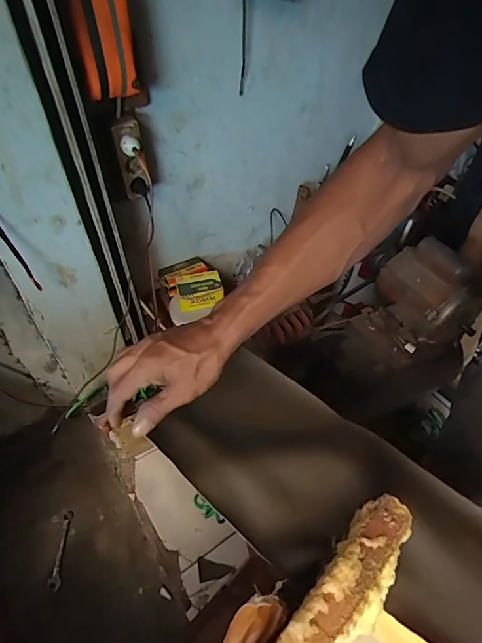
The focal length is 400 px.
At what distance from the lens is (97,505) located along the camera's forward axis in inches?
39.49

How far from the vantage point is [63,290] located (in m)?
0.799

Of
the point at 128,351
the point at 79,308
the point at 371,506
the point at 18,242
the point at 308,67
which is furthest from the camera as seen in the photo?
the point at 308,67

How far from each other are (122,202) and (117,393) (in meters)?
0.585

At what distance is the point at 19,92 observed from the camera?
1.799ft

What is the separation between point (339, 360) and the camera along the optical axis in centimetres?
89.6

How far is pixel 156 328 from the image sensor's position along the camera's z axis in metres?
1.034

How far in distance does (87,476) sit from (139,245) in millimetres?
613

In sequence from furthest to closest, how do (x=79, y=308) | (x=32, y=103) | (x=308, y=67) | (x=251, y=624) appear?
(x=308, y=67) > (x=79, y=308) > (x=32, y=103) > (x=251, y=624)

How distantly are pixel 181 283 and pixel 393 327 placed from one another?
0.531 metres

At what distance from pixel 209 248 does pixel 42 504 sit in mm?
781

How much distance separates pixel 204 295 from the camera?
101.5 centimetres

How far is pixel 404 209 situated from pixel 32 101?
527 mm

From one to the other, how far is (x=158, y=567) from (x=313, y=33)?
1.260m

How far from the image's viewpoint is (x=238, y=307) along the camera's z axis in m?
0.386

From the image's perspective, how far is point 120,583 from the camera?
0.896m

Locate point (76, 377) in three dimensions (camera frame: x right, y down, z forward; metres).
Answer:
(-0.401, 0.137, 0.971)

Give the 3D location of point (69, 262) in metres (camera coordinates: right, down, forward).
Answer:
(-0.331, -0.114, 0.768)

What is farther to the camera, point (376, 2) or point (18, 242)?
point (376, 2)

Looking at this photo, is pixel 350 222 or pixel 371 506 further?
pixel 350 222

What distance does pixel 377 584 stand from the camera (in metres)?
0.279

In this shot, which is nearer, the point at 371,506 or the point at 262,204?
the point at 371,506

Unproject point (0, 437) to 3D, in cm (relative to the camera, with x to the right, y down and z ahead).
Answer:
(-64.2, 31.0, 106.6)
